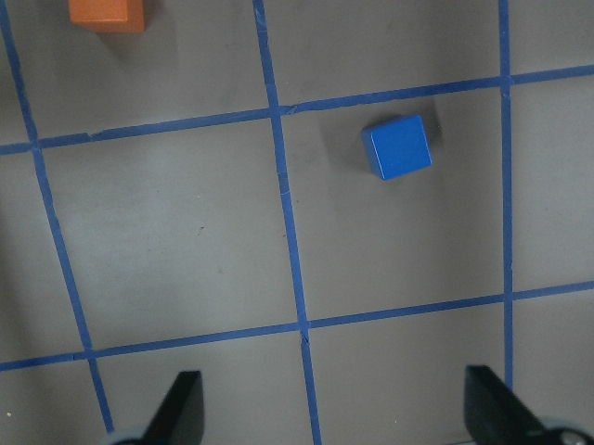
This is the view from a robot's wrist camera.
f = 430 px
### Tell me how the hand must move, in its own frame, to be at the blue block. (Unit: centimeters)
Looks like 7.8 cm right, 10.7 cm up and 25.1 cm forward.

